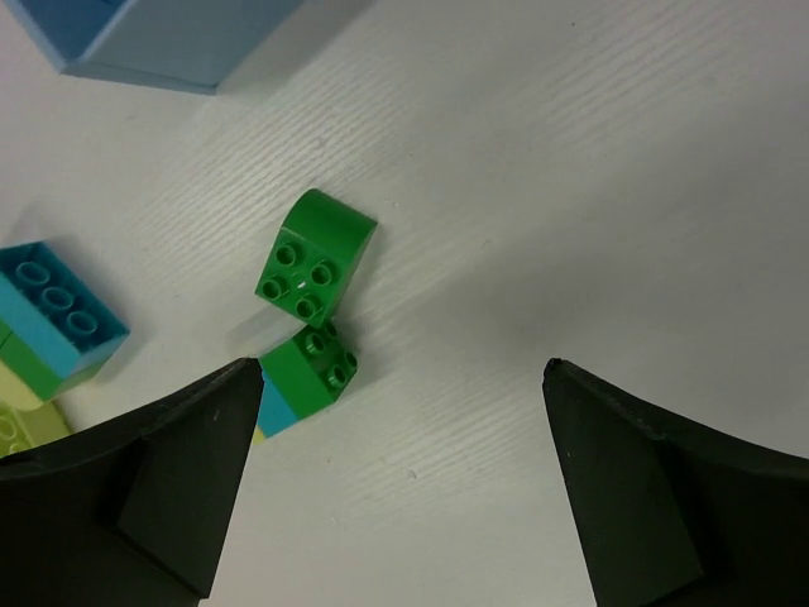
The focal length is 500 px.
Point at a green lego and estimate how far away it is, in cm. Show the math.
Pixel: (324, 237)
Endpoints: (287, 311), (341, 202)
Size in the image = sqrt((341 - 287)**2 + (311 - 202)**2) = 122 px
True size ~ 4.9 cm
Distance from the camera = focal length * true size / size in the image = 500 * 4.9 / 122 = 20.1 cm
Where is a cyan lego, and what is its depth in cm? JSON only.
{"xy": [48, 309], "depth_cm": 22.4}
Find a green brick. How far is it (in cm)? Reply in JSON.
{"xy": [20, 359], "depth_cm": 22.7}
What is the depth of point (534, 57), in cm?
17.6
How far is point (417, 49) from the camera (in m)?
0.183
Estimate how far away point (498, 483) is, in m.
0.228
